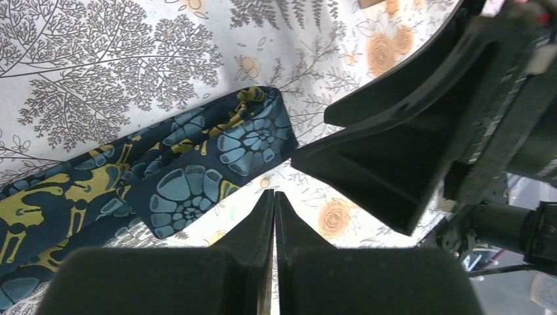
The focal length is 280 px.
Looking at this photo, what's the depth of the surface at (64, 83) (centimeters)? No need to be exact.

Approximately 16 centimeters.

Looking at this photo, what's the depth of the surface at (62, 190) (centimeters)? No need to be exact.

Approximately 15 centimeters.

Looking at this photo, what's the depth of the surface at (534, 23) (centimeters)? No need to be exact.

Approximately 8 centimeters.

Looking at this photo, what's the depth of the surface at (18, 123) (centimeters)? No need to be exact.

Approximately 15 centimeters.

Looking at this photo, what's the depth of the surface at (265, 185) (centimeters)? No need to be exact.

Approximately 23 centimeters.

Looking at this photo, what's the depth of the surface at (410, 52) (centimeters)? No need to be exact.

Approximately 31 centimeters.

